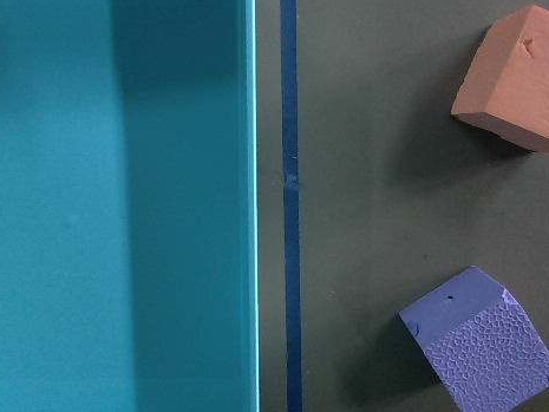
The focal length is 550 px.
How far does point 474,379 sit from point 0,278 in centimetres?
30.3

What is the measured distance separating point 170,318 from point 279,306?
7.3 centimetres

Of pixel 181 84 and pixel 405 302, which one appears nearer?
pixel 181 84

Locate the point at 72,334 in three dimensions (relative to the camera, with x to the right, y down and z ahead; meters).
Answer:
(-0.135, 0.086, 0.369)

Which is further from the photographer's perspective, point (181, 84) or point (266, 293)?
point (266, 293)

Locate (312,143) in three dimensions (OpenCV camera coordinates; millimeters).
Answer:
(24, -40, 353)

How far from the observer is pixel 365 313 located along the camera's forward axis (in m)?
0.372

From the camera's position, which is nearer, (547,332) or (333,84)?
(333,84)

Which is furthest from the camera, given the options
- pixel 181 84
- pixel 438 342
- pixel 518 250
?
pixel 518 250

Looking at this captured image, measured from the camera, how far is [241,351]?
37.4cm

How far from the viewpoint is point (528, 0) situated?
341 mm

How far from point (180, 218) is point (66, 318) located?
0.102 m

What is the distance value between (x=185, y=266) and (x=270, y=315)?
0.216ft

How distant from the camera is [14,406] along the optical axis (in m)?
0.376

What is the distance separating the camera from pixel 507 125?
12.04 inches

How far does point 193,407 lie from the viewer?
0.380 metres

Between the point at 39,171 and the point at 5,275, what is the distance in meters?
0.073

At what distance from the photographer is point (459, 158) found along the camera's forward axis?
0.357m

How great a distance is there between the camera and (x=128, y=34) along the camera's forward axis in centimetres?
33.8

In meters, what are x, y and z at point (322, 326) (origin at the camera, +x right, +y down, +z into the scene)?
(0.033, 0.081, 0.373)

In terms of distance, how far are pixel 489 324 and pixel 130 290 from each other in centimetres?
22.4

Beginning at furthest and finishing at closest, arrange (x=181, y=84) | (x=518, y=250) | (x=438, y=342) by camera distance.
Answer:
(x=518, y=250) → (x=181, y=84) → (x=438, y=342)

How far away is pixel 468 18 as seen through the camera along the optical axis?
13.47 inches
